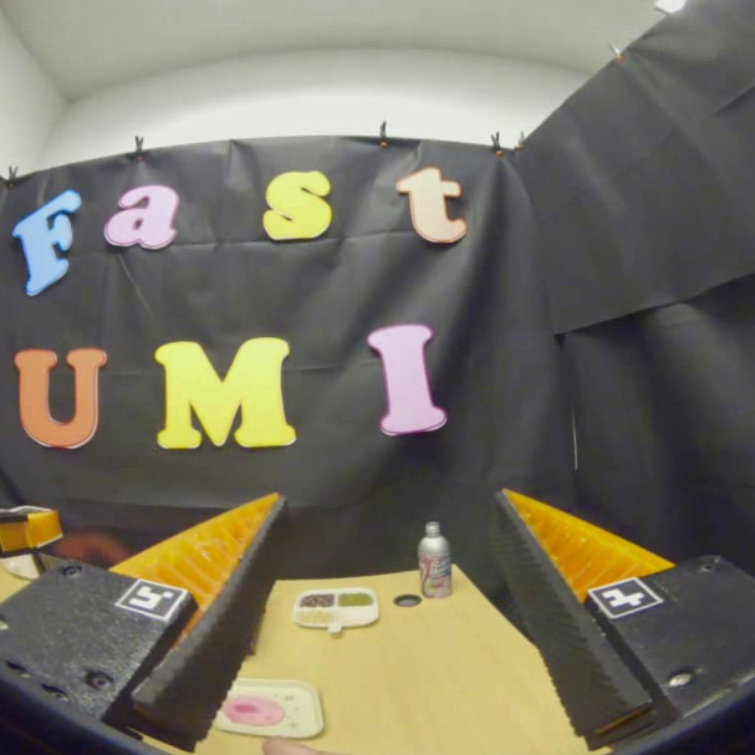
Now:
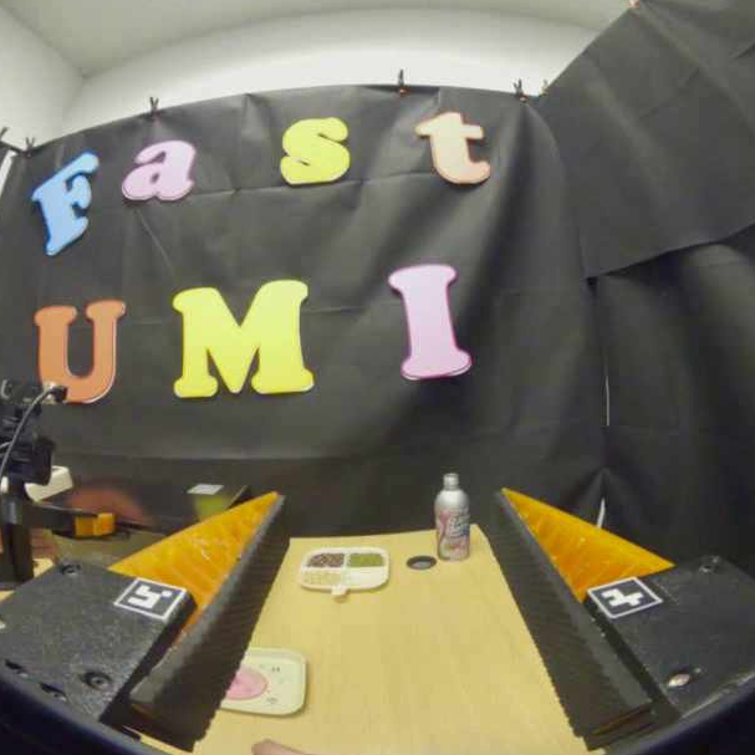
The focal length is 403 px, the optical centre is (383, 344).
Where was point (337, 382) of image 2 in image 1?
[318, 437]
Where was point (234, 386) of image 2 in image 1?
[217, 439]
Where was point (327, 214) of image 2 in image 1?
[308, 272]
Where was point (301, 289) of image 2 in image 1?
[283, 346]
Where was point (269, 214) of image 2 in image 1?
[251, 269]
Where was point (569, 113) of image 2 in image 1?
[543, 169]
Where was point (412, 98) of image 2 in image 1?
[393, 152]
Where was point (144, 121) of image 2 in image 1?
[129, 161]
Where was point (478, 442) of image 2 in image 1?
[454, 490]
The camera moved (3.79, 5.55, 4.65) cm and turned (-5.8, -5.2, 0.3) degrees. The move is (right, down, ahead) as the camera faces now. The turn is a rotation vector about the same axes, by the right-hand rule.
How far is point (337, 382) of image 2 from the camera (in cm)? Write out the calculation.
Match in image 1: (318, 437)
Lens distortion: too large to triangulate
Depth by eye ≈ 92.8 cm
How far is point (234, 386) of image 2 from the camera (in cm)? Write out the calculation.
Match in image 1: (217, 439)
Lens distortion: too large to triangulate
Depth by eye ≈ 91.5 cm
